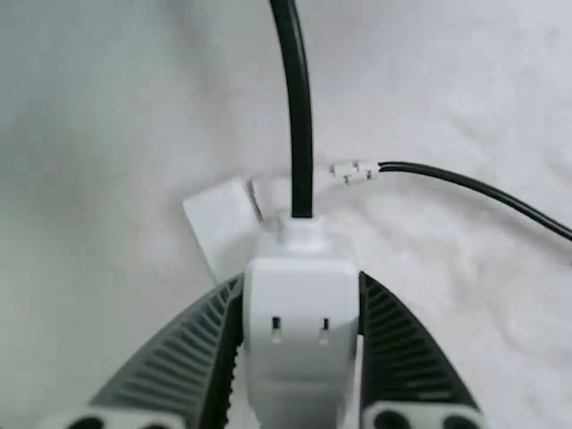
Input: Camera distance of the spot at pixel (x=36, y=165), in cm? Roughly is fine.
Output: 15cm
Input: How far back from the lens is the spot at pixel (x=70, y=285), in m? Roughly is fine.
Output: 0.16m
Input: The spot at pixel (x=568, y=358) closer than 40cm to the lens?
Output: yes
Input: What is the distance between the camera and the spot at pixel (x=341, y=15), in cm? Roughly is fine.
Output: 14cm
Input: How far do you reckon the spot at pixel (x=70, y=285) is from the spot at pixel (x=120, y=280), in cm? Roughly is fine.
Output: 2cm
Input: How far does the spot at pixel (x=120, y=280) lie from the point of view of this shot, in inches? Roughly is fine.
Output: 6in
